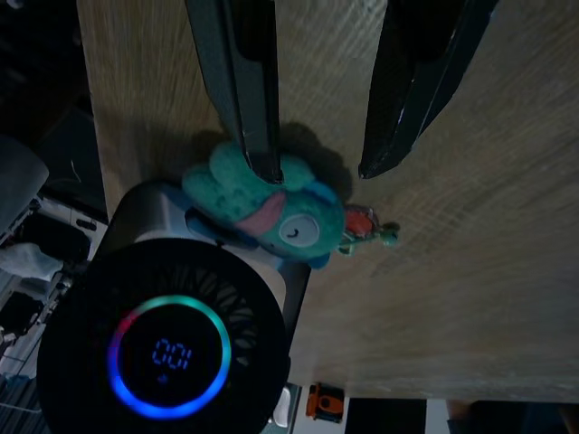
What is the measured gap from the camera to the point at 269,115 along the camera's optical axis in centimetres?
7.7

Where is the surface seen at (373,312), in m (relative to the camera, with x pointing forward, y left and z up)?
(0.468, -0.106, -0.127)

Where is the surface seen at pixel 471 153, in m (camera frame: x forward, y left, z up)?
(0.213, -0.106, 0.035)

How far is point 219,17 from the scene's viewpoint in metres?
0.063

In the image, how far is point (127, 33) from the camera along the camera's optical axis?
197 millimetres

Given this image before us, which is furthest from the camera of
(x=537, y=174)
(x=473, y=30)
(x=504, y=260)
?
(x=504, y=260)

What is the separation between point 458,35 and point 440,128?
0.151 meters

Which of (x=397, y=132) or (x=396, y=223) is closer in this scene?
(x=397, y=132)

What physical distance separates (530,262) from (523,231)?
5.1cm

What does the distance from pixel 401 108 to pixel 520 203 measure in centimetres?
20.6

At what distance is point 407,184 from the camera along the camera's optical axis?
0.810ft

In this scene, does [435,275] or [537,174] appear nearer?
[537,174]

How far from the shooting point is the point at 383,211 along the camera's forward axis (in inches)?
10.83

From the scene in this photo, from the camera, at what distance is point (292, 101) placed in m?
0.212

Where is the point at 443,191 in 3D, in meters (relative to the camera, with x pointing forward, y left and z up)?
(0.245, -0.103, 0.014)

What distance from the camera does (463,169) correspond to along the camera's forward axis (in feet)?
0.737

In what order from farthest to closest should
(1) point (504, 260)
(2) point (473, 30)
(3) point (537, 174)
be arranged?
(1) point (504, 260), (3) point (537, 174), (2) point (473, 30)

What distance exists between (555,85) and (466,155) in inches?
2.14

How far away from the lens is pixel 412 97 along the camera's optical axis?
2.81 inches

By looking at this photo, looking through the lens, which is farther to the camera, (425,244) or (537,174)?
(425,244)

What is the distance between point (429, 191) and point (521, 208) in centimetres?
6.0

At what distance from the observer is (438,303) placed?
402mm

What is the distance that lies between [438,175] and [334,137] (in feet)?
0.234
